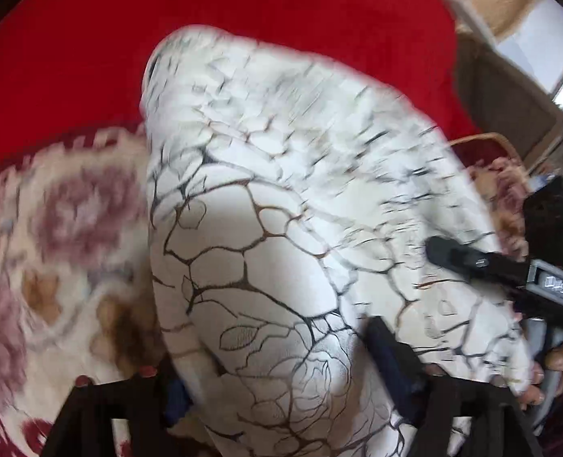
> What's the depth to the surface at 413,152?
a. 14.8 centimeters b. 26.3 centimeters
a
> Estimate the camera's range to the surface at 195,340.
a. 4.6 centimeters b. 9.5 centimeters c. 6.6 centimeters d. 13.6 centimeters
c
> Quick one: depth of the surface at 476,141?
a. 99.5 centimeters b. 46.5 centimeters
b
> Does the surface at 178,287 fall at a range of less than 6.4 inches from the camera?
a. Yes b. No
a
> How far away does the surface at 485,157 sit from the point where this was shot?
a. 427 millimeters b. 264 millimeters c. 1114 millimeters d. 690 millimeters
a
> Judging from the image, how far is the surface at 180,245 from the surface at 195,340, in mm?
30 millimeters
